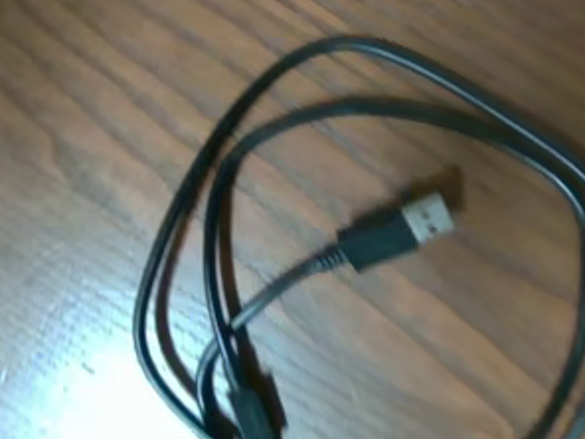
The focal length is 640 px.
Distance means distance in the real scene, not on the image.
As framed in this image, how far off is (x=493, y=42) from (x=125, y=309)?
0.14 metres

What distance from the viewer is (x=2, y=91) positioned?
221mm

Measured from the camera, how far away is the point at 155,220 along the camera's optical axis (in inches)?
8.43

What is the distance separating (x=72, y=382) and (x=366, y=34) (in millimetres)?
153

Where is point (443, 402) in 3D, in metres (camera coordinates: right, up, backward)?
(0.048, -0.058, -0.201)

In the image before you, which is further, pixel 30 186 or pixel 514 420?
pixel 30 186

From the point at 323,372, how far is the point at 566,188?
3.68 inches

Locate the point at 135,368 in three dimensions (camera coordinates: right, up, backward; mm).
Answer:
(-54, -52, -217)

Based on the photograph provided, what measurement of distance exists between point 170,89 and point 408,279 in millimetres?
98

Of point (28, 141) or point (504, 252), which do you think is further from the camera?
point (28, 141)

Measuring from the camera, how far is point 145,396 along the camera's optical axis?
0.22 m

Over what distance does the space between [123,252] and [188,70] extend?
0.06 metres

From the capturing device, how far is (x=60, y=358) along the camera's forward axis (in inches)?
8.71

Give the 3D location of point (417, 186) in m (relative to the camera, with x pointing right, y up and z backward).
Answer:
(0.039, 0.010, -0.201)

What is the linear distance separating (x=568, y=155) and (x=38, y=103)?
171 millimetres

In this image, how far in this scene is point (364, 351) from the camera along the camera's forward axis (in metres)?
0.20

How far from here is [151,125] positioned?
213mm

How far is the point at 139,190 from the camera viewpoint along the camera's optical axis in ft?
0.70

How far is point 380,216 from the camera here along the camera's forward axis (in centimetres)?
19.8

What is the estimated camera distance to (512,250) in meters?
0.20

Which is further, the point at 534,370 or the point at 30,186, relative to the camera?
the point at 30,186
